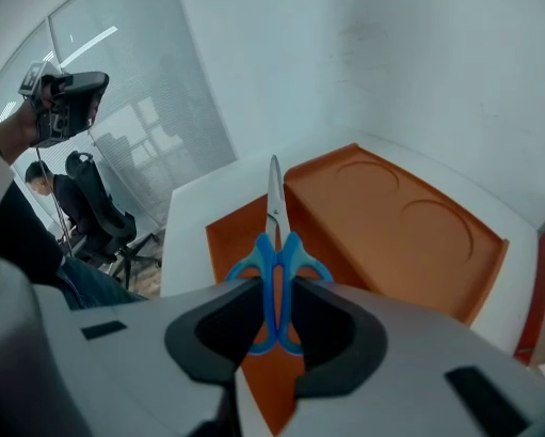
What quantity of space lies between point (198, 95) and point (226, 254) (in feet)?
4.294

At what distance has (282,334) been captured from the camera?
0.101m

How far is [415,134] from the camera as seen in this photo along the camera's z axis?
258mm

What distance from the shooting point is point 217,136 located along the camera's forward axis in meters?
1.223

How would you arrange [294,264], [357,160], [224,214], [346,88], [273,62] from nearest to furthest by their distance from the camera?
[294,264] → [357,160] → [224,214] → [346,88] → [273,62]

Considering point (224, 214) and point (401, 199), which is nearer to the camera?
point (401, 199)

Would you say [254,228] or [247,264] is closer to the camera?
[247,264]

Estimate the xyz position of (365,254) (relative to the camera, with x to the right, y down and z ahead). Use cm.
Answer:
(7.8, 3.2, 12.5)

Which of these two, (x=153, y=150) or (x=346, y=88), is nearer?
(x=346, y=88)

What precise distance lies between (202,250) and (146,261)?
5.104 ft

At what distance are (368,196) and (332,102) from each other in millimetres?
467

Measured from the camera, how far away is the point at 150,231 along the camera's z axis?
5.179 feet

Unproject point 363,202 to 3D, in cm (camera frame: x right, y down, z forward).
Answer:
(9.9, -1.6, 16.0)

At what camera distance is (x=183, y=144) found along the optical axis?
1.164 m

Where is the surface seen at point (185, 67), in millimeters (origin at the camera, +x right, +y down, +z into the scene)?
(-652, -1059, 785)

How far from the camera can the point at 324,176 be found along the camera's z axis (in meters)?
0.207

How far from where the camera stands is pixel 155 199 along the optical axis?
54.61 inches

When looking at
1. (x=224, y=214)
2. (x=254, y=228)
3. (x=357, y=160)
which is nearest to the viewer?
(x=357, y=160)

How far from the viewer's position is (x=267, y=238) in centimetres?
11.7

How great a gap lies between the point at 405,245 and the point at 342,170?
0.130 metres

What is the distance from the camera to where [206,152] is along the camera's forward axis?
1.280 meters

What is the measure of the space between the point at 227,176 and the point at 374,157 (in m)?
0.347

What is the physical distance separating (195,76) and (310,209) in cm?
137.1
